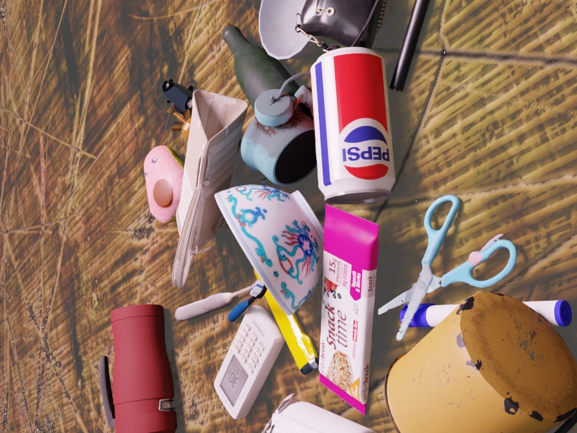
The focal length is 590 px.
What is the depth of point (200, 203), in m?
0.610
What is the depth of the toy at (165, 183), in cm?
83.8
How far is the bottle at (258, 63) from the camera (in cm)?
68.0
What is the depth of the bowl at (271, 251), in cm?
60.1
